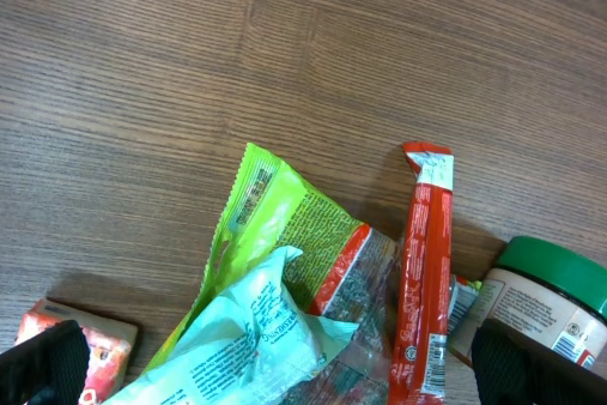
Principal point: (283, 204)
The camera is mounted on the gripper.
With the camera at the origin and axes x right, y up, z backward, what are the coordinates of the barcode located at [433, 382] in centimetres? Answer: (8.2, -9.6, -20.8)
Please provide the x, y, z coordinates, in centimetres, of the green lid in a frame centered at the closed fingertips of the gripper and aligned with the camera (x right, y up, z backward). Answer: (14.6, 0.3, -12.4)
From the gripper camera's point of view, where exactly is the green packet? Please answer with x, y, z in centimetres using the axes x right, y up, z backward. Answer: (-0.2, -0.5, -21.2)
